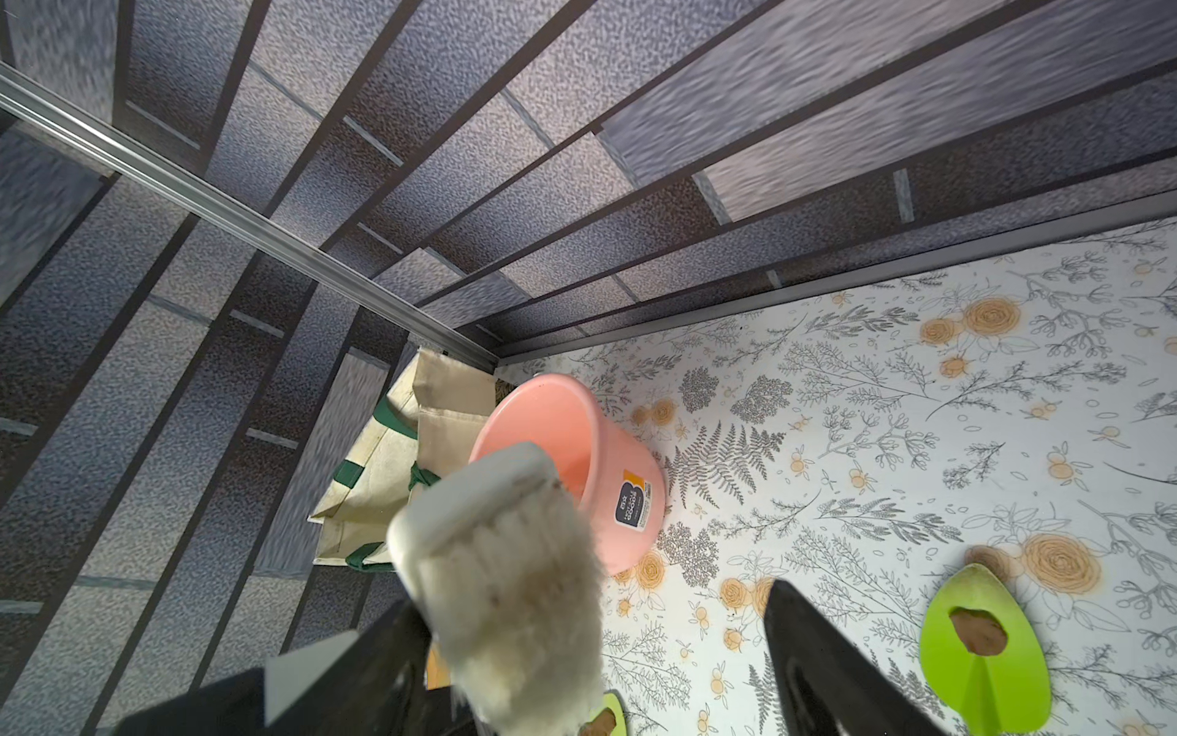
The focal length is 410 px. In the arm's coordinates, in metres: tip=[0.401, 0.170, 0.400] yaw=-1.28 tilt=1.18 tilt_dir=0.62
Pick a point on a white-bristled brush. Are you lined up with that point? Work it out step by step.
White-bristled brush: pixel (496, 563)
Where the gripper would land if lowered straight down: (597, 606)
Gap right in the image ≈ -0.004 m
Gap up in the image ≈ 0.005 m
Image right, in the arm's axes = (cos(yaw), sin(yaw)) = (cos(-1.28), sin(-1.28)) = (0.287, -0.958)
Image up, in the arm's axes = (-sin(yaw), cos(yaw)) = (0.958, 0.287)
Move = gap right × image right + gap up × image up = -0.004 × (0.287, -0.958) + 0.005 × (0.958, 0.287) = (0.004, 0.005) m
Goal = tip + move = (0.401, 0.170) + (0.004, 0.005) = (0.405, 0.175) m
Distance to move = √(0.004² + 0.005²) = 0.006 m
Lined up (within 0.02 m)? 0.006 < 0.02, so yes
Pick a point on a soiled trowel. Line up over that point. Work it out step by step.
Soiled trowel: pixel (982, 660)
Where the gripper would land if lowered straight down: (597, 606)
Gap right in the image ≈ 0.066 m
Gap up in the image ≈ -0.003 m
Image right, in the arm's axes = (cos(yaw), sin(yaw)) = (cos(-1.28), sin(-1.28)) = (0.287, -0.958)
Image up, in the arm's axes = (-sin(yaw), cos(yaw)) = (0.958, 0.287)
Move = gap right × image right + gap up × image up = 0.066 × (0.287, -0.958) + (-0.003) × (0.958, 0.287) = (0.016, -0.064) m
Goal = tip + move = (0.401, 0.170) + (0.016, -0.064) = (0.417, 0.106) m
Distance to move = √(0.016² + (-0.064)²) = 0.066 m
Lined up already (within 0.02 m)? 0.066 ≥ 0.02, so no
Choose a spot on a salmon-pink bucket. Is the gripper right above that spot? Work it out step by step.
Salmon-pink bucket: pixel (610, 473)
Where the gripper would land if lowered straight down: (597, 606)
Gap right in the image ≈ -0.170 m (as if seen from straight overhead; perspective puts the point's pixel right of the landing spot)
Gap up in the image ≈ 0.145 m
Image right, in the arm's axes = (cos(yaw), sin(yaw)) = (cos(-1.28), sin(-1.28)) = (0.287, -0.958)
Image up, in the arm's axes = (-sin(yaw), cos(yaw)) = (0.958, 0.287)
Move = gap right × image right + gap up × image up = -0.170 × (0.287, -0.958) + 0.145 × (0.958, 0.287) = (0.090, 0.204) m
Goal = tip + move = (0.401, 0.170) + (0.090, 0.204) = (0.491, 0.374) m
Distance to move = √(0.090² + 0.204²) = 0.223 m
Lined up (within 0.02 m)? 0.223 ≥ 0.02, so no
